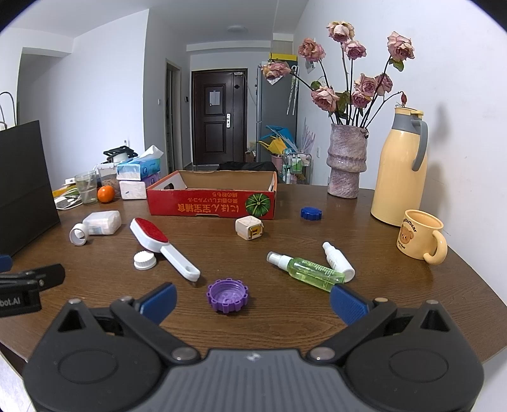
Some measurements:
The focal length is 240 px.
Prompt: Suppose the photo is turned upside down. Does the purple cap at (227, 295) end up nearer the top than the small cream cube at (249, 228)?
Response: yes

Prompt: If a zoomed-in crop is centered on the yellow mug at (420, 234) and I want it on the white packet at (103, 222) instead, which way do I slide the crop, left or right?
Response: left

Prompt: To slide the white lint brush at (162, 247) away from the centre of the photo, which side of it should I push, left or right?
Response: right

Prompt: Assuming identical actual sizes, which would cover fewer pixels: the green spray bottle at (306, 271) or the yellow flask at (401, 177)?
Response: the yellow flask

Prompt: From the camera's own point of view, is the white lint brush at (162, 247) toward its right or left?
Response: left

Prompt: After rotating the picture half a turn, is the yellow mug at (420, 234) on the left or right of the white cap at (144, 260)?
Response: left

